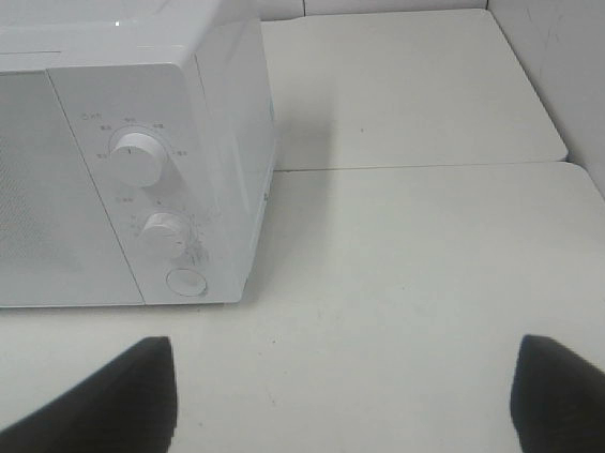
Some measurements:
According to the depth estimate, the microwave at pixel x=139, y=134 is 38.9 cm from the camera.
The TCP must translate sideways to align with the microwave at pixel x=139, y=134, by 14.0 cm to the left.
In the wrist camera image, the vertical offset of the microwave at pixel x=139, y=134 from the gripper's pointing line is 0.2 cm up.
